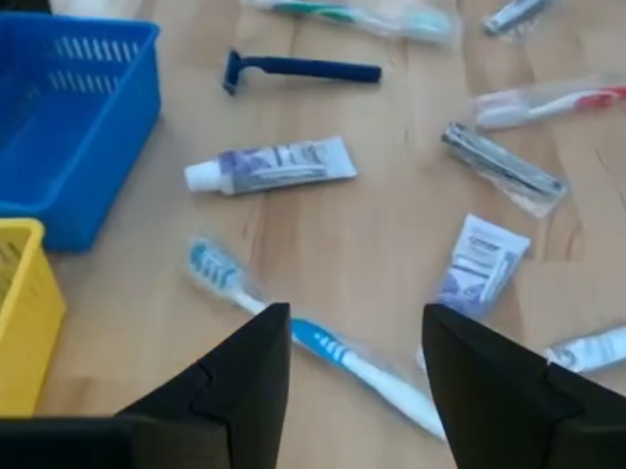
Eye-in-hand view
Prompt: Is the spot at pixel (373, 41) located more distant from the camera compared to the spot at pixel (356, 185)?
Response: Yes

Prompt: Order the spot at pixel (433, 324) and the spot at pixel (455, 178) by distance to the camera: which is closest?
Response: The spot at pixel (433, 324)

Prompt: Depth of the spot at pixel (113, 408) from the viewer? [cm]
Response: 21.8 centimetres

Prompt: Any idea how far the spot at pixel (113, 408) is from the spot at pixel (277, 424)? [cm]
Response: 16.1 centimetres

Prompt: Depth reading at the spot at pixel (277, 424)? [cm]
Response: 8.9 centimetres

